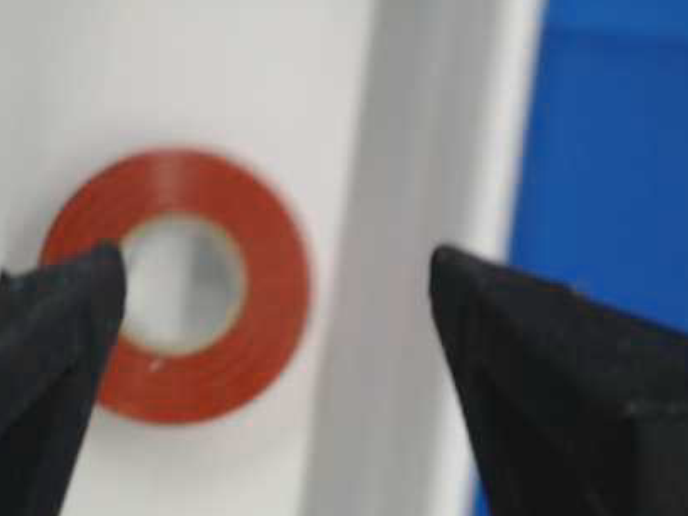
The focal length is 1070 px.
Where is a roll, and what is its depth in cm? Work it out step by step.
Pixel: (272, 287)
Edges: (132, 155), (241, 409)
Span in pixels = sqrt((241 - 132)^2 + (409 - 155)^2) = 276 px
Actual span ≈ 7.5 cm
Distance = focal length * actual span / span in pixels = 1070 * 7.5 / 276 = 29.1 cm
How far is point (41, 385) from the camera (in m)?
0.125
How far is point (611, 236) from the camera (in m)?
0.315
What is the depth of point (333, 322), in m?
0.305
